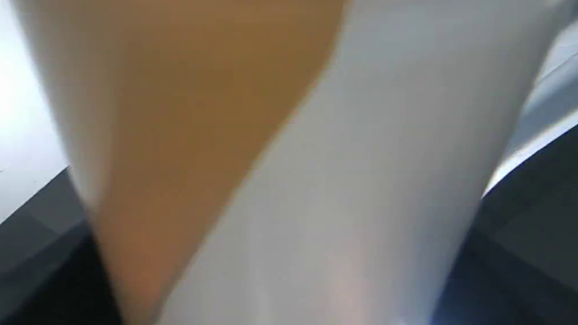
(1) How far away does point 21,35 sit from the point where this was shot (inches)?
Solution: Approximately 12.9 inches.
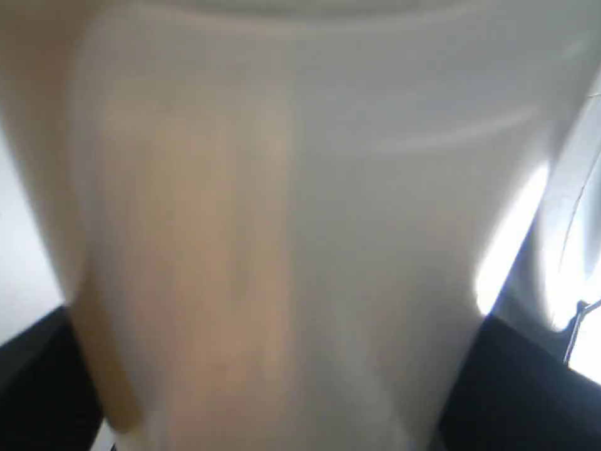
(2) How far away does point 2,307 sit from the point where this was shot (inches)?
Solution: Approximately 11.4 inches.
